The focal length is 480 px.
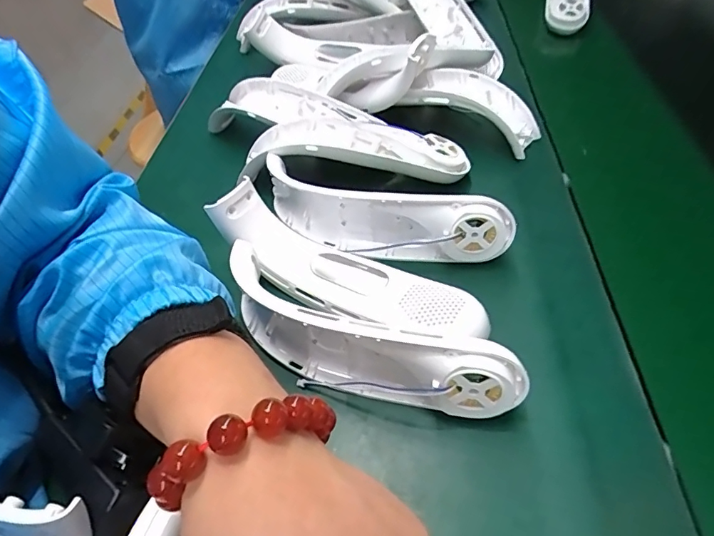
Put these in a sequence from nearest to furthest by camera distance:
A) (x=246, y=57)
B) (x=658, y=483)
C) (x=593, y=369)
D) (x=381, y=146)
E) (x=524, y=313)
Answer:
(x=658, y=483) < (x=593, y=369) < (x=524, y=313) < (x=381, y=146) < (x=246, y=57)

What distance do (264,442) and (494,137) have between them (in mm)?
351

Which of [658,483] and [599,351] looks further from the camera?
[599,351]

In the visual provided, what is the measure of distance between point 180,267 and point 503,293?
0.21 meters

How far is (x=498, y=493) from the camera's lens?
24.6 cm

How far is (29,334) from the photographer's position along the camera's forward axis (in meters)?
0.24

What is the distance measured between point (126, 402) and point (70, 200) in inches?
4.63

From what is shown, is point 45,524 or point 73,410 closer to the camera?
point 45,524

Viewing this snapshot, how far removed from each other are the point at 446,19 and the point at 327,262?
0.37 metres

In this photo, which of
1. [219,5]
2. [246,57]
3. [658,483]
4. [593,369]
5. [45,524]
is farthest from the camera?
[219,5]

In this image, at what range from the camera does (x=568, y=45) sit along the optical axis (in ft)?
2.15

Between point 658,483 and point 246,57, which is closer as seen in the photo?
point 658,483

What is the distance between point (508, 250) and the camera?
0.35m

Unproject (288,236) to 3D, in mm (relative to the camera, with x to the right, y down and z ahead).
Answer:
(-51, -23, 357)

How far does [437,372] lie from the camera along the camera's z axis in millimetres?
253

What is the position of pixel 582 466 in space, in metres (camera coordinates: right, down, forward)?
(0.119, 0.104, 0.250)

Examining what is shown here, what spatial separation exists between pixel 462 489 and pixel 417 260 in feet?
0.54

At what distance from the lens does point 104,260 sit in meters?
0.25

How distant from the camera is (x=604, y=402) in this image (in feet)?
0.87

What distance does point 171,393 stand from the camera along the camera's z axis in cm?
19.0

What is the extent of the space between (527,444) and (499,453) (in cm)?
1.7

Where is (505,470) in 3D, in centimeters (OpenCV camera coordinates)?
(8.0, 10.8, 25.5)

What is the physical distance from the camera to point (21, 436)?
9.50 inches
